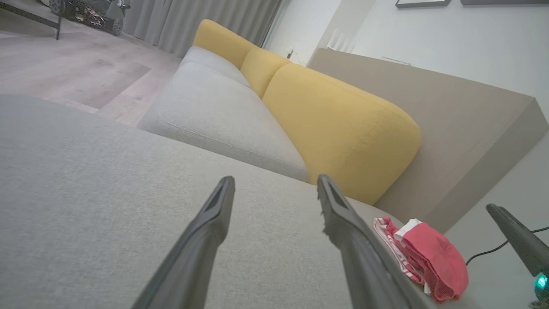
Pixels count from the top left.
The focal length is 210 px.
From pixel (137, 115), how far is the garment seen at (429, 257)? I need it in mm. 1380 mm
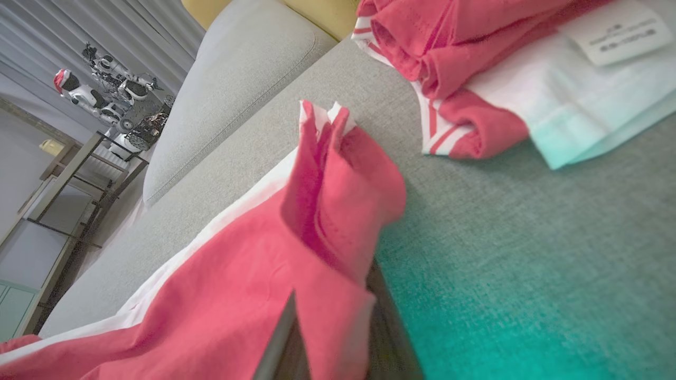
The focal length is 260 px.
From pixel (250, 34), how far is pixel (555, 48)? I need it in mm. 813 mm
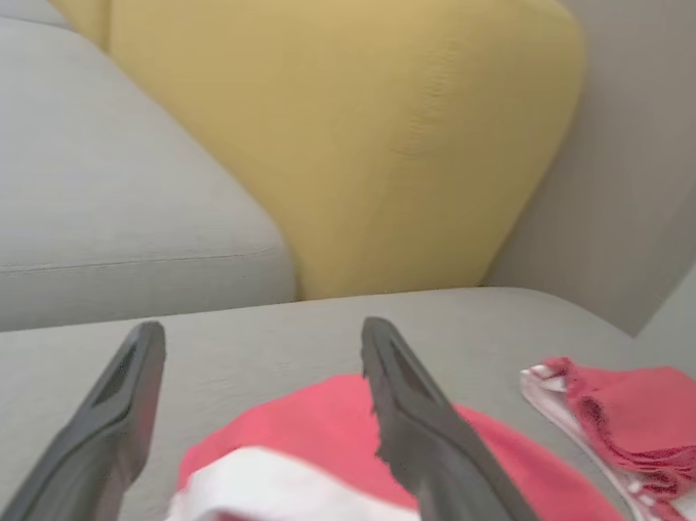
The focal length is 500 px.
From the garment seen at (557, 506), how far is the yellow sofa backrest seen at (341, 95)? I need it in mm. 512 mm
